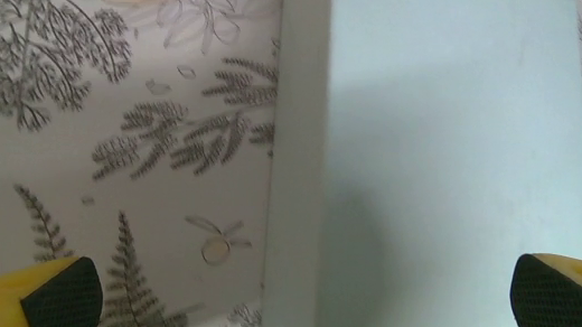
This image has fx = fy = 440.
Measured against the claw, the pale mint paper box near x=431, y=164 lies right.
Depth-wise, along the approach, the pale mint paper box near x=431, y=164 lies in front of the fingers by 3.5 cm.
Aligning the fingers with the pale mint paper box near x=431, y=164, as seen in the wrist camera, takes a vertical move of 0.7 cm up.
